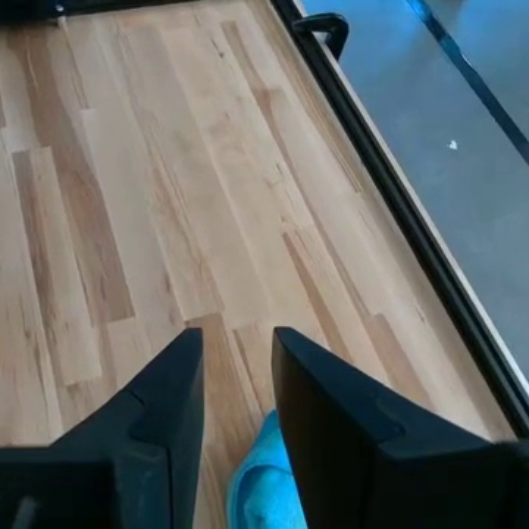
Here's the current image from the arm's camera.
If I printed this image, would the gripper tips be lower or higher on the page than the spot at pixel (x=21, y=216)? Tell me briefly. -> In the image, the gripper tips appear lower than the spot at pixel (x=21, y=216).
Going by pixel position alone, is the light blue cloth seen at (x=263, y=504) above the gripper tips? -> No.
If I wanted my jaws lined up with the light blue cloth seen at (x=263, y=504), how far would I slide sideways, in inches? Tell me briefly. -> From here, 1.6 inches right.
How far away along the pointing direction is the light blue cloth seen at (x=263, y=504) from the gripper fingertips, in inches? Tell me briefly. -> About 7.3 inches, forward only.
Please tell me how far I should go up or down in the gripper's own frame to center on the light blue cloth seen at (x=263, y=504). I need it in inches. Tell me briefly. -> Around 9.7 inches down, I think.
